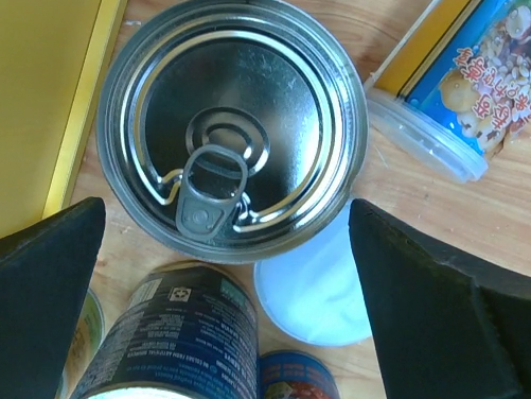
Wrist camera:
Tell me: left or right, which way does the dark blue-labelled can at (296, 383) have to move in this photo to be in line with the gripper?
left

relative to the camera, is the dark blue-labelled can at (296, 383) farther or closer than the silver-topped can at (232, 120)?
farther

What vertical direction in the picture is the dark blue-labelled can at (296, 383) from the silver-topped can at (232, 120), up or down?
down

